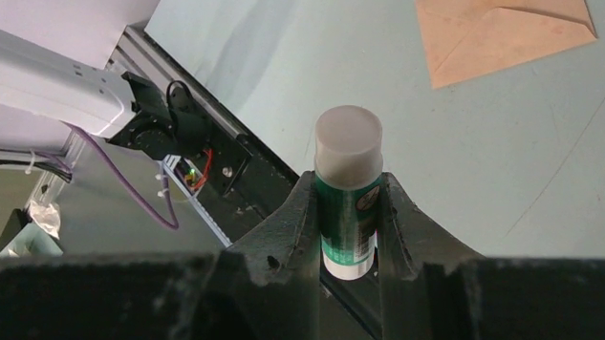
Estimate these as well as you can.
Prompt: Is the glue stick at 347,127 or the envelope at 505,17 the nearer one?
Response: The glue stick.

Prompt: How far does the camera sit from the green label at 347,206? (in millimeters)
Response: 114 mm.

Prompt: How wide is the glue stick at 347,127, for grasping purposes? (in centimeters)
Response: 1.7 cm.

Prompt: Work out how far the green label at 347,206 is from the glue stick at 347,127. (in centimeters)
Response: 2.4 cm.

